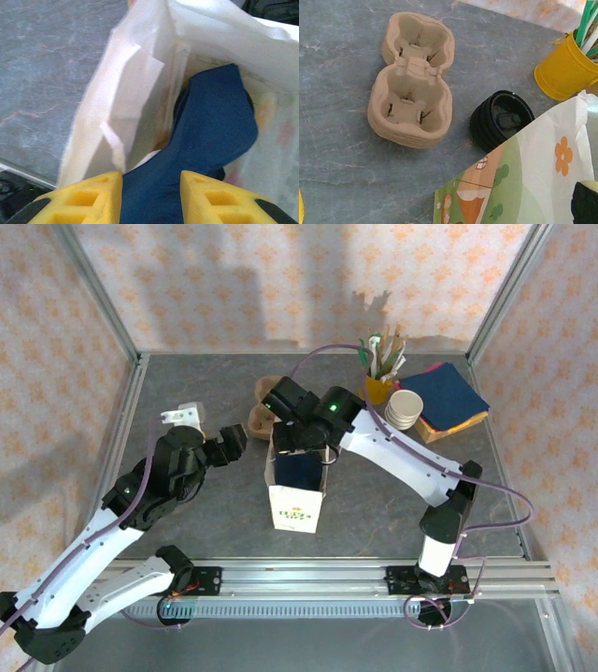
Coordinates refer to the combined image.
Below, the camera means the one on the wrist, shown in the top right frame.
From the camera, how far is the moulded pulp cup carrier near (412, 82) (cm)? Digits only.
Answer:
40.8
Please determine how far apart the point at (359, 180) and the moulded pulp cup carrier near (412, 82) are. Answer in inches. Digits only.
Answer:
5.7
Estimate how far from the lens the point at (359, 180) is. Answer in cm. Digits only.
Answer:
37.3
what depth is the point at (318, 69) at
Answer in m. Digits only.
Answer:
0.420
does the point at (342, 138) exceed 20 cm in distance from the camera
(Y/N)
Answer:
Y
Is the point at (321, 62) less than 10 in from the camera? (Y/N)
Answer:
N
